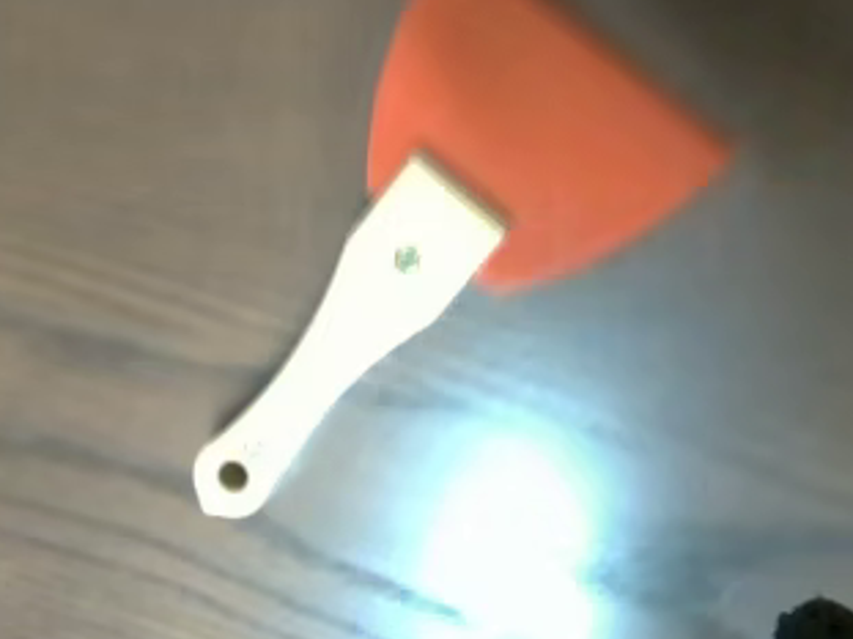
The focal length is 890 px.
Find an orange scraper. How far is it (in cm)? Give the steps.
Pixel: (541, 154)
Endpoints: (209, 514), (594, 38)
Size in the image = √((594 - 209)² + (514 - 38)²) = 612 px
True size ≈ 18.2 cm
Distance = focal length · true size / size in the image = 890 · 18.2 / 612 = 26.5 cm
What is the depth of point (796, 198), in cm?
23.9
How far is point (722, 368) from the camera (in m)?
0.251
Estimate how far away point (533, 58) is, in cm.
24.2
